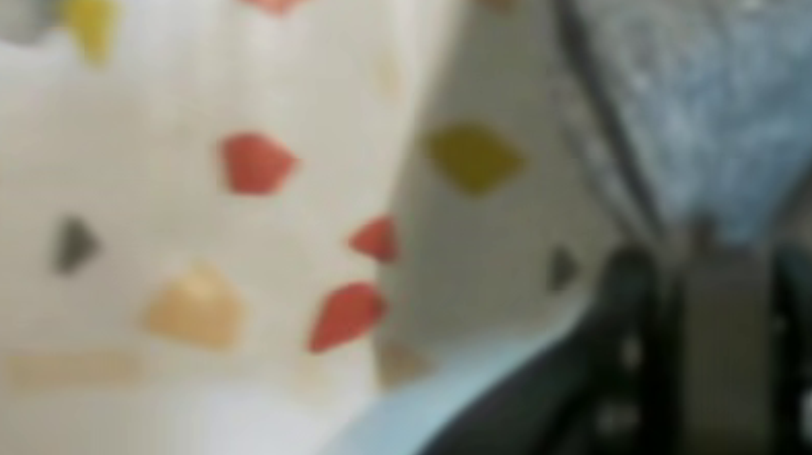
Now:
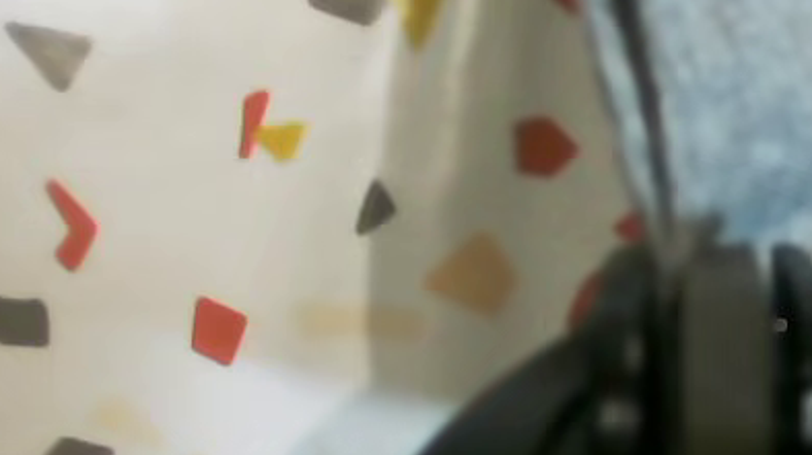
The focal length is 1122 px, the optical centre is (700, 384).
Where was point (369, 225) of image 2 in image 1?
[71, 262]
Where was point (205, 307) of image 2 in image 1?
out of view
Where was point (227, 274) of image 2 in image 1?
out of view
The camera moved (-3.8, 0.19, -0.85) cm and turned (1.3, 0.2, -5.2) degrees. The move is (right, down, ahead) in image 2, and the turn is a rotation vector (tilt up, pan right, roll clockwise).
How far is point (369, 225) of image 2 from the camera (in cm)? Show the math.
In image 1: (71, 262)
Lens distortion: small
With the camera's turn undone = (71, 262) rotated by (-1.3, -0.2, 5.2) degrees = (80, 231)
Parallax in x = 80 - 369 = -289 px
Pixels from centre = 80 - 700 = -620 px
Depth = (focal length * move right - pixels from centre * move ahead) / parallax = (1122 * (-3.8) - (-620) * (-0.85)) / (-289) = (-4263.6 - 527) / (-289) = -4790.6 / (-289) = 16.6 cm
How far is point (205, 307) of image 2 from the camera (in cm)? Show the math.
In image 1: out of view, so can't triangulate
Depth by eye ~ 16.0 cm
